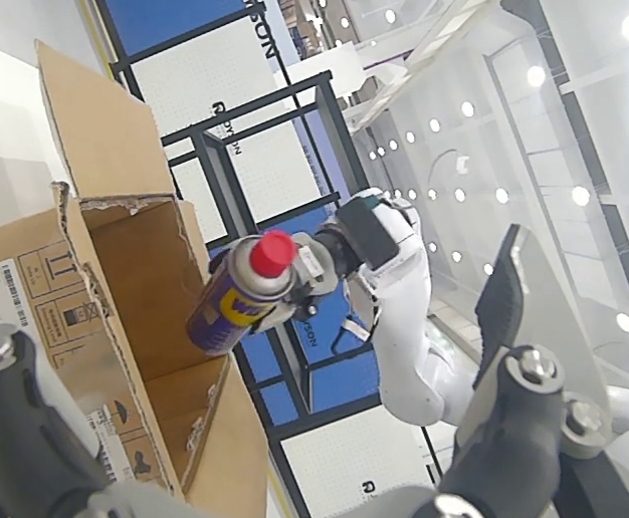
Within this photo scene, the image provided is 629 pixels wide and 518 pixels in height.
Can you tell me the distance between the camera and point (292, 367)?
1.299 meters

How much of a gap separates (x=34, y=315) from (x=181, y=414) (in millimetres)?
224

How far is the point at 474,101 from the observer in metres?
6.037

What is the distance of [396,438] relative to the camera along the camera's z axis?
11.779 feet

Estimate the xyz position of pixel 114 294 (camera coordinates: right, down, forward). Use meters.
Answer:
(-0.249, 0.045, 0.585)

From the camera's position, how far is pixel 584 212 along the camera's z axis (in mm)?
5295

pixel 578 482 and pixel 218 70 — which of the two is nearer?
pixel 578 482

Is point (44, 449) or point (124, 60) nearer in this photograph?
point (44, 449)

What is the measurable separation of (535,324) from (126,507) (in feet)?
0.260

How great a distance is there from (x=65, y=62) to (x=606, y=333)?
21.264ft

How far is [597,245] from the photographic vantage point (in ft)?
17.520

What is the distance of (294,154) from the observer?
10.822 feet

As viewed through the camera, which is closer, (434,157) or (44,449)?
(44,449)

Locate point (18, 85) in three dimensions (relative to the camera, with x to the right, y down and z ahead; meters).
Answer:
(-0.410, -0.238, 0.609)

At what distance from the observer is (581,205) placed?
5.295 metres

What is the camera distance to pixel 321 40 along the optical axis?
5.612 m

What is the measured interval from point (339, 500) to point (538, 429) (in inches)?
156.13
